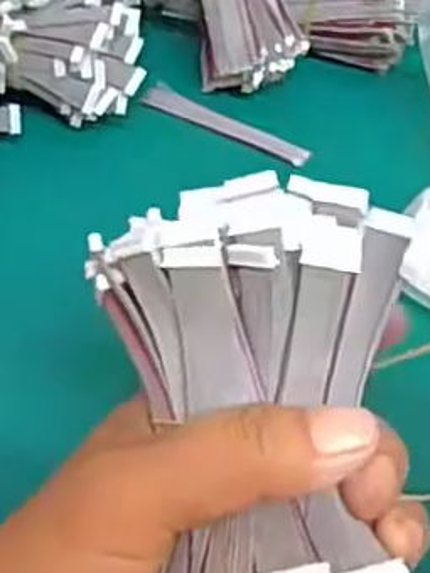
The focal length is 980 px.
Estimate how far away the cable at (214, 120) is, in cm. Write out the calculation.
Edge pixels: (145, 91), (308, 160)
Physical size ≈ 8.5 cm
Apparent size = sqrt((308 - 145)^2 + (160 - 91)^2) = 177 px
Depth = focal length * physical size / apparent size = 980 * 8.5 / 177 = 47.1 cm
